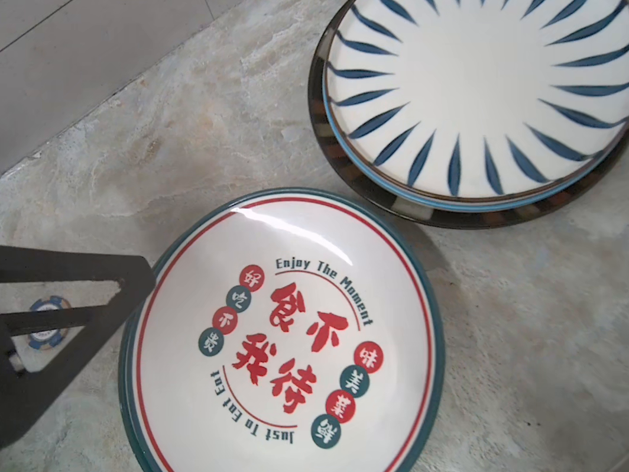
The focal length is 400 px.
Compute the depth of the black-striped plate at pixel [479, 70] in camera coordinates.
I'd estimate 291 mm.

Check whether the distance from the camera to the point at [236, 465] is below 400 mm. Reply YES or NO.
YES

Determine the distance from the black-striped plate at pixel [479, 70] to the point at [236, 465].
Straight line: 297 mm.

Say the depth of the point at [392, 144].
About 281 mm from the camera.

